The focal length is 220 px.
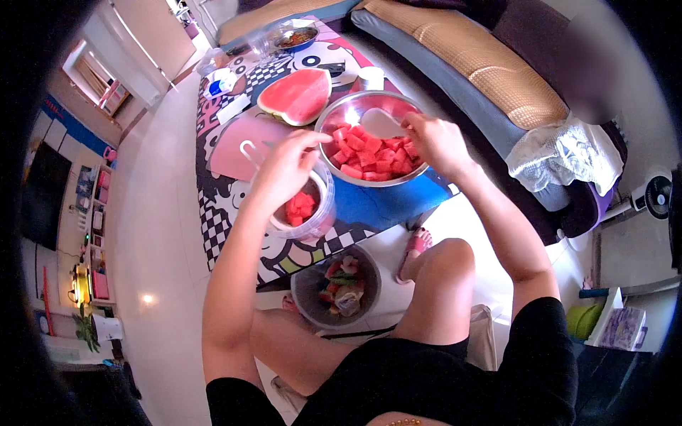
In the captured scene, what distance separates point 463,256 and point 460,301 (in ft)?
0.33

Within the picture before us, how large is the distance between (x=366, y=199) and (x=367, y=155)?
9.0 cm

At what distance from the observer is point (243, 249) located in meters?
0.25

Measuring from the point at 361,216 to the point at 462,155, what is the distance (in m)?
0.24

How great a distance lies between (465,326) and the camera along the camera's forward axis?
418 millimetres

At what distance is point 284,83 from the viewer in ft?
1.59

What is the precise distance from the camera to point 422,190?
1.530 feet

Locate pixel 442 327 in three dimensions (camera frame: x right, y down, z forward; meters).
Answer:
(0.199, 0.238, 0.407)

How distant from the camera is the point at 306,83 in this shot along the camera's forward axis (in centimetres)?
46.1

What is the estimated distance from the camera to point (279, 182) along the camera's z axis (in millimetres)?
261

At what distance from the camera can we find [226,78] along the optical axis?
23.80 inches

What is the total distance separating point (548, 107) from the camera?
0.57 meters

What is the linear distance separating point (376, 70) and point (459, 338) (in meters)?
0.73

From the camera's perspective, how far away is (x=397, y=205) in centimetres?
46.0

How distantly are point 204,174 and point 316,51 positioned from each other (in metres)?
0.62

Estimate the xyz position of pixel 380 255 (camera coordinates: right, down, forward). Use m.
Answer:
(0.112, 0.144, 0.838)

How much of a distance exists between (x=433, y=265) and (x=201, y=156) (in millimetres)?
738

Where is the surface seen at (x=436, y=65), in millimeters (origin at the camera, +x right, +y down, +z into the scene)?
(407, -740, 805)
